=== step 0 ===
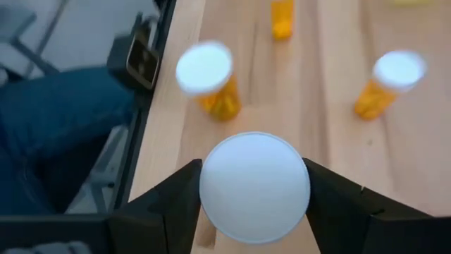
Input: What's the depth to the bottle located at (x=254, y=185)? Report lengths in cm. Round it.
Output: 9 centimeters
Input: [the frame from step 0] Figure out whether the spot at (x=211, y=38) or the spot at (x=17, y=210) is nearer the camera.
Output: the spot at (x=211, y=38)
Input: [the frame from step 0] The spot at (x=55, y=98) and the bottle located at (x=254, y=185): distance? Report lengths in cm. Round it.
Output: 65 centimeters
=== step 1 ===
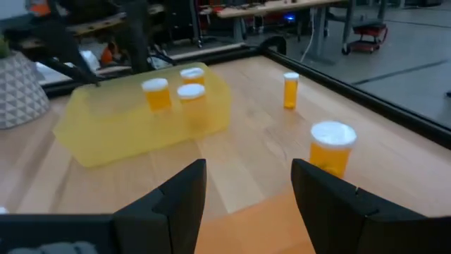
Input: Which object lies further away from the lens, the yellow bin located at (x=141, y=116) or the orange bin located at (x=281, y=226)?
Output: the yellow bin
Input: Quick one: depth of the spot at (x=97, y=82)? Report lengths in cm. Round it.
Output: 26 centimeters
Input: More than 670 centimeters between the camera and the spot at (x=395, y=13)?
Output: no
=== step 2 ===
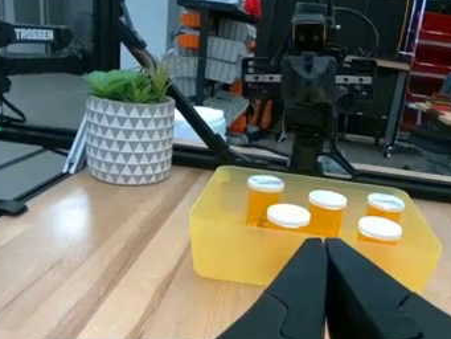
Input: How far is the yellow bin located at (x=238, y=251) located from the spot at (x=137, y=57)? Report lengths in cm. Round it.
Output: 44 centimeters
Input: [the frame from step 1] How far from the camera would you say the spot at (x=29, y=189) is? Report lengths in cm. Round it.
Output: 30 centimeters
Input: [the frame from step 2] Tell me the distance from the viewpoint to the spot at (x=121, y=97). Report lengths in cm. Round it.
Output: 65 centimeters
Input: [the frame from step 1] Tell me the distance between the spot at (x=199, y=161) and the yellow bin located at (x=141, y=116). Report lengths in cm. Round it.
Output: 24 centimeters
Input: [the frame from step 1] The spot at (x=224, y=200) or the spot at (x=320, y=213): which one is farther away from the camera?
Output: the spot at (x=224, y=200)
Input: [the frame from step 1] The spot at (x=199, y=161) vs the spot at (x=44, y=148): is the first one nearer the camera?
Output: yes
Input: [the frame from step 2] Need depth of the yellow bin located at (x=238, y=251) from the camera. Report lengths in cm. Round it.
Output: 42 centimeters
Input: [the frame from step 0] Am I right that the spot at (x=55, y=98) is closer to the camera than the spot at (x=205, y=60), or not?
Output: no
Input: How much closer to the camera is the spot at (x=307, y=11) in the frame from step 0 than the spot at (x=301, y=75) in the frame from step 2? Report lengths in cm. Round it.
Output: 26 centimeters
